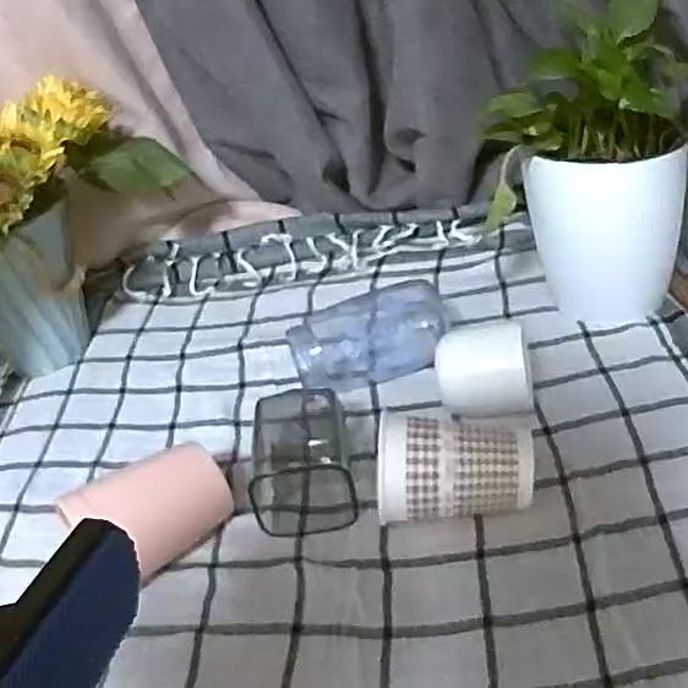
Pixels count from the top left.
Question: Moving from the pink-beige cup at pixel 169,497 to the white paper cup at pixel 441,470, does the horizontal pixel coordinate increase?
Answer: yes

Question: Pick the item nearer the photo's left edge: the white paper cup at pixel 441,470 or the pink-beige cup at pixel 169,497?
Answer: the pink-beige cup

